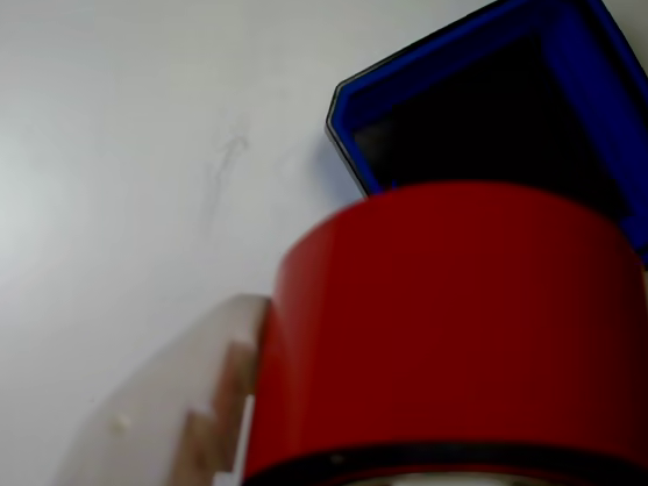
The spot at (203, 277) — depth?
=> 180mm.
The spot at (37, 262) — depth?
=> 169mm.
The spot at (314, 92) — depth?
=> 182mm.
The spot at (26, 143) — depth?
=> 168mm.
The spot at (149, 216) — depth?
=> 175mm.
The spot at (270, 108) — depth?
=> 180mm.
